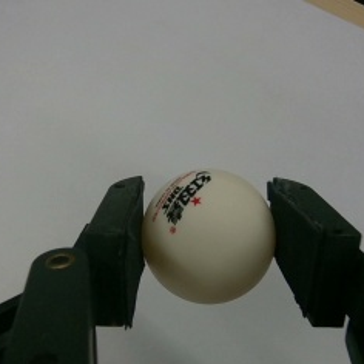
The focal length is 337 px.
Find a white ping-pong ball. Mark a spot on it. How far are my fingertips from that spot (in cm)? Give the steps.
Where the fingertips would meet: at (206, 204), depth ≈ 11.2 cm
White ping-pong ball: at (209, 235), depth ≈ 8.4 cm
Forward = object depth - fingertip depth = 8.4 - 11.2 = -2.8 cm
Right of the fingertips ≈ -0.2 cm
Down from the fingertips ≈ 0.6 cm
Total distance = sqrt(forward^2 + right^2 + down^2) = sqrt((-2.8)^2 + (-0.2)^2 + 0.6^2) = 2.9 cm
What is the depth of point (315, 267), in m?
0.074
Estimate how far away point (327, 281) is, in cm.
7.4
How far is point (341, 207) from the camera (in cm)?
21.7
